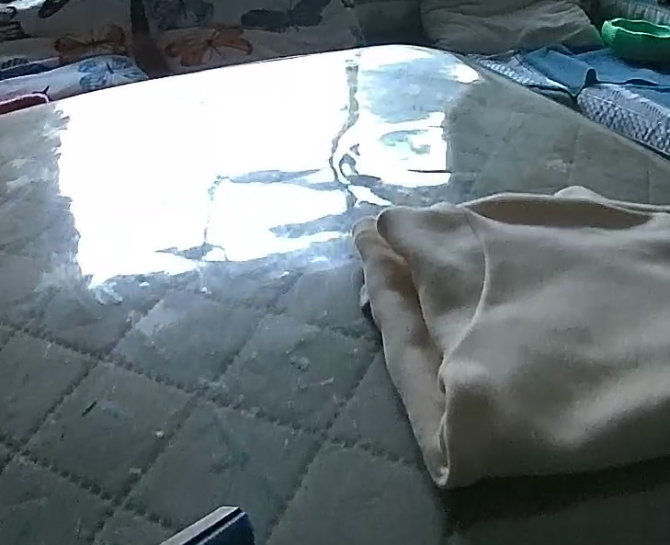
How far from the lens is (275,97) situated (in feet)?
1.811

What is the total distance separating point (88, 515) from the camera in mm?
208

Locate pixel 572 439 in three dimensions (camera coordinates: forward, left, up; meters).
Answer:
(0.206, -0.076, -0.054)

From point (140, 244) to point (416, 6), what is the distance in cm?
190.9

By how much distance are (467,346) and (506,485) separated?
0.169ft

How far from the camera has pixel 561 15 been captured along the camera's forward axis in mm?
1989

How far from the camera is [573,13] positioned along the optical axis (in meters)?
1.987

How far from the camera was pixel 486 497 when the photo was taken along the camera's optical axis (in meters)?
0.210

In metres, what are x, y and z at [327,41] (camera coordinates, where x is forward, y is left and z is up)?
(1.855, 0.039, 0.647)

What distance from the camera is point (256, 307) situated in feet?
0.983

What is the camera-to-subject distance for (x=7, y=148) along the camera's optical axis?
0.488 meters

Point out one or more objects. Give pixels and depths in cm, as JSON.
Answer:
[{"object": "quilted green table", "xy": [122, 366], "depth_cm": 27.2}, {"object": "cream garment", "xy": [655, 329], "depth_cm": 24.7}]

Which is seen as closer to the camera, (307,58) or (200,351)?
(200,351)

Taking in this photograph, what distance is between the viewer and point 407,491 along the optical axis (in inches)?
8.43

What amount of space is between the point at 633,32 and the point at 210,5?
1212 millimetres

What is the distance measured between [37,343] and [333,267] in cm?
14.3

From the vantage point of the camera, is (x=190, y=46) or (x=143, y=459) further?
(x=190, y=46)

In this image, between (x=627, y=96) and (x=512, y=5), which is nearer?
(x=627, y=96)
